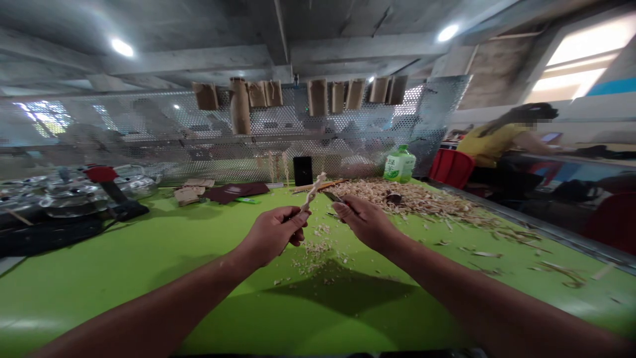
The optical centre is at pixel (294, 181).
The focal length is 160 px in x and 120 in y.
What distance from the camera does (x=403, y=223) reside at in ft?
1.352

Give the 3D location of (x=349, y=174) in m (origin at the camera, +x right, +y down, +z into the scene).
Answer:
(0.278, -0.047, 0.803)

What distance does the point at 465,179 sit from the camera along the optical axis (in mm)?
1280

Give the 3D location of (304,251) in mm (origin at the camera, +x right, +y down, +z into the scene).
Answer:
(19, 197, 336)

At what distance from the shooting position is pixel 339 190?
0.611 metres

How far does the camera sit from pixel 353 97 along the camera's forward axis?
1.860ft

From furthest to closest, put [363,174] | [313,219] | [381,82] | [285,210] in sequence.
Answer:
[363,174]
[381,82]
[313,219]
[285,210]

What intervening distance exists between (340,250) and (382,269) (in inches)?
3.21

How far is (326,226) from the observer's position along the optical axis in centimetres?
41.5

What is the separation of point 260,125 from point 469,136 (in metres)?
5.345

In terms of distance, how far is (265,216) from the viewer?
9.52 inches

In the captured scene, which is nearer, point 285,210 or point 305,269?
point 285,210

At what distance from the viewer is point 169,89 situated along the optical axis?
4947 millimetres

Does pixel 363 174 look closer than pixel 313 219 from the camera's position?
No

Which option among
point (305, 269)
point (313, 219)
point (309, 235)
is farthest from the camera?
point (313, 219)

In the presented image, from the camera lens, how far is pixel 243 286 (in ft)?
0.872

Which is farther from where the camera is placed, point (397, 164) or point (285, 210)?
point (397, 164)

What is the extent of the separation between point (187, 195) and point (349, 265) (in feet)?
2.040

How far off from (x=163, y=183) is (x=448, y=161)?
6.797ft

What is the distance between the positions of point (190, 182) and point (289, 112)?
175.27 inches

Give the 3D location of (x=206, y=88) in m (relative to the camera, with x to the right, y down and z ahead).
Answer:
(-0.294, -0.405, 0.520)

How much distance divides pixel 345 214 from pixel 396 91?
2.192 feet

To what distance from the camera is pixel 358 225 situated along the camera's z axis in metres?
0.232
